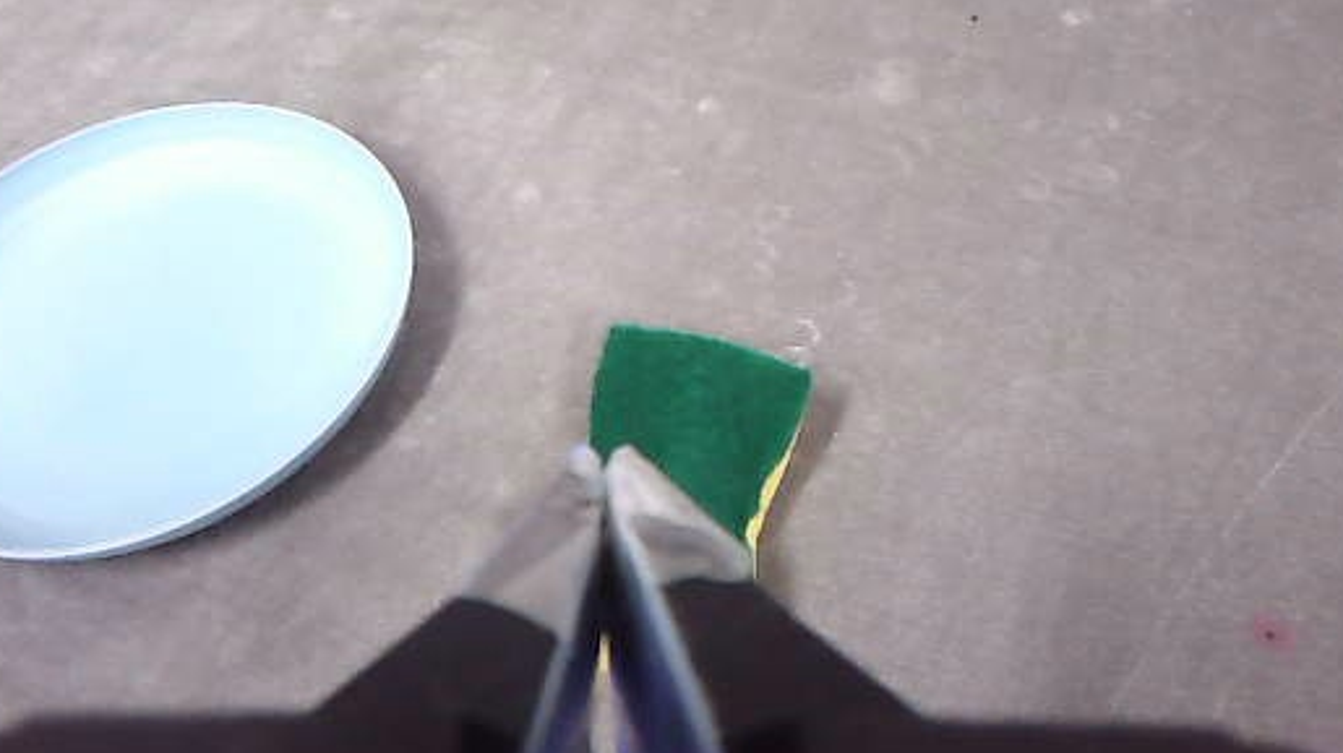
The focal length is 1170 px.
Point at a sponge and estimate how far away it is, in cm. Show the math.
Pixel: (710, 407)
Opposite edges: (595, 390), (786, 461)
Apparent span = √((786 - 595)² + (461 - 390)²) = 204 px
Real span ≈ 6.2 cm
Depth = focal length × real span / apparent span = 1170 × 6.2 / 204 = 35.6 cm
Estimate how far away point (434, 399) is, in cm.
40.9
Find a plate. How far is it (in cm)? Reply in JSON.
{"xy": [149, 316], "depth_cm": 43.7}
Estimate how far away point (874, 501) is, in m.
0.366
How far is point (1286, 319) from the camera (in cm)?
39.0
